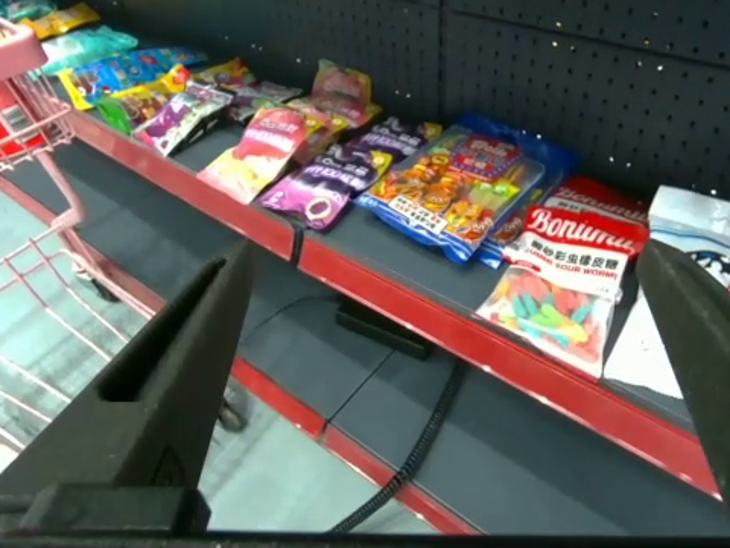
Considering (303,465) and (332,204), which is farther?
(303,465)

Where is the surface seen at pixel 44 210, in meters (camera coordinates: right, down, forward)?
(-0.762, -0.152, 1.276)

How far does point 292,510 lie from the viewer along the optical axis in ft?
2.96

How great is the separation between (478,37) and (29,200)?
1196 millimetres

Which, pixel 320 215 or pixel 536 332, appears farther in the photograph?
pixel 320 215

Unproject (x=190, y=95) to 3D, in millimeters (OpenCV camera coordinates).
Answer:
(-269, -280, 813)

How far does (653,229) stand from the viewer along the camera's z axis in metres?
0.48

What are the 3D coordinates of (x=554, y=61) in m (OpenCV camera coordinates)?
(0.227, -0.254, 0.584)

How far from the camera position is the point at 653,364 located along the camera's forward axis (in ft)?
1.38

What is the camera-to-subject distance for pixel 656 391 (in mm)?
416

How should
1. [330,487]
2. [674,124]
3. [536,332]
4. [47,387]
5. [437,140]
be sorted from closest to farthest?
[536,332]
[674,124]
[437,140]
[330,487]
[47,387]

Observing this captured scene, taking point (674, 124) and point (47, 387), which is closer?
point (674, 124)

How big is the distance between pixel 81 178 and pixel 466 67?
3.884 feet

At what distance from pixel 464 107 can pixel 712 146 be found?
0.32m

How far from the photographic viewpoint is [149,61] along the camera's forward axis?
95.8 cm

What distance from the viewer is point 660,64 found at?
0.51 meters

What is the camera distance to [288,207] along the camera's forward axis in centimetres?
61.9

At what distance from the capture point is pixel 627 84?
0.55m

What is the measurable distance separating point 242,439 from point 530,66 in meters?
0.82

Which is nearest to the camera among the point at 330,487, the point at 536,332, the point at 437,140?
the point at 536,332

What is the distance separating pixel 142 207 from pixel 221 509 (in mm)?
770

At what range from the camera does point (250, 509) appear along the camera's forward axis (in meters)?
0.92

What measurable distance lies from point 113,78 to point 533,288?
2.611ft
